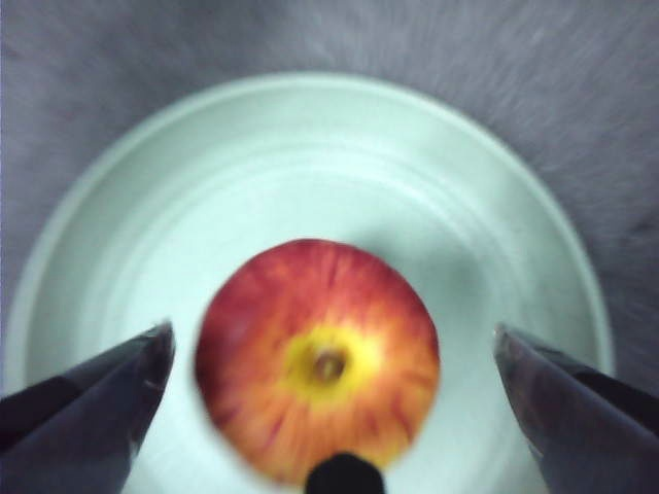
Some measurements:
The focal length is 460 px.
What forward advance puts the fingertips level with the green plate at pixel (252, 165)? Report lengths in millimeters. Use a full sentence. Depth-wise, along the approach, the green plate at pixel (252, 165) lies in front of the fingers by 67 mm.
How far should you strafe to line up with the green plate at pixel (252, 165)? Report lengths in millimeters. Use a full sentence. The left/right gap between the gripper fingers and the green plate at pixel (252, 165) measures 33 mm left.
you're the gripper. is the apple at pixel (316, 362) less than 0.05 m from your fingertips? yes
